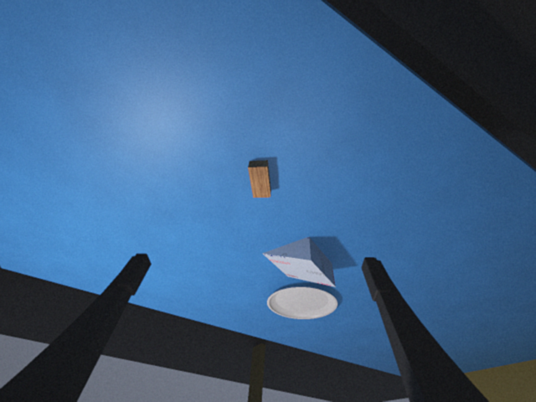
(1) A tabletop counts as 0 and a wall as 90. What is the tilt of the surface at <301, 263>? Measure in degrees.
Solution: 26 deg
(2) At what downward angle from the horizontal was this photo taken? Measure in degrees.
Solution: 48 deg
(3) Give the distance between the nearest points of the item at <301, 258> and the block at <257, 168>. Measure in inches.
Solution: 4.4 in
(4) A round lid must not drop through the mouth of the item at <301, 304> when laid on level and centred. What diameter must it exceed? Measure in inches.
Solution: 5.6 in
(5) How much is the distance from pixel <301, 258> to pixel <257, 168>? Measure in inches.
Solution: 6.4 in
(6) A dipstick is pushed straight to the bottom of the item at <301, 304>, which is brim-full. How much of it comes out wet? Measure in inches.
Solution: 0.4 in
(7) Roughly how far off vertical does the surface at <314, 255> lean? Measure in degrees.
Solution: 0 deg
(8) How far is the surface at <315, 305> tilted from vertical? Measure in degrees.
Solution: 90 deg
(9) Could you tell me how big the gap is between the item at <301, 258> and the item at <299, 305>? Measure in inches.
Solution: 1.0 in
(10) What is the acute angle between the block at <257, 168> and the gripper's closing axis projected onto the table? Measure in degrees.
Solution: 86 deg
